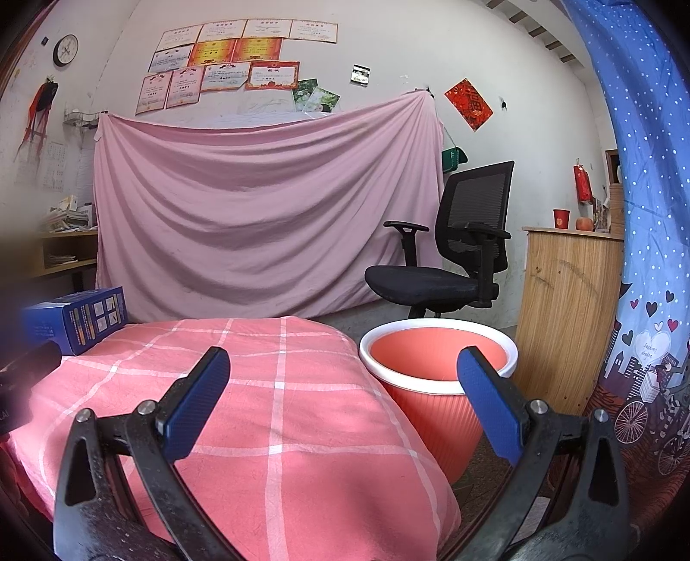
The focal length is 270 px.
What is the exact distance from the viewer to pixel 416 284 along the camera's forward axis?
810mm

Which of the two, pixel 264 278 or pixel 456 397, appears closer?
pixel 456 397

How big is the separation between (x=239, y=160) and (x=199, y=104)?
1.502ft

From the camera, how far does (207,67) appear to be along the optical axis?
98.3 centimetres

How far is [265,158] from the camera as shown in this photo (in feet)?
3.630

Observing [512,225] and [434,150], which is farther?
[512,225]

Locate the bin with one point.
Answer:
[436,380]

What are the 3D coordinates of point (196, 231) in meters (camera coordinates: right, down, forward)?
(-0.652, -0.199, 1.064)

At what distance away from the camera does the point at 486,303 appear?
765mm

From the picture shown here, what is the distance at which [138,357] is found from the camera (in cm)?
26.3

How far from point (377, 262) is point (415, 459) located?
3.780 ft

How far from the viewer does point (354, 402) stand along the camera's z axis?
0.230m

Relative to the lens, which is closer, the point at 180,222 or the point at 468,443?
the point at 468,443

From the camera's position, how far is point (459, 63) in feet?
4.264

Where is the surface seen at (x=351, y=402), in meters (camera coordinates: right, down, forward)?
(0.010, 0.120, 0.230)

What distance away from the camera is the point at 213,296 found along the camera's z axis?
1.124 meters

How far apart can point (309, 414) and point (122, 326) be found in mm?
421

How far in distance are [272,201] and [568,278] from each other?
1.198 meters
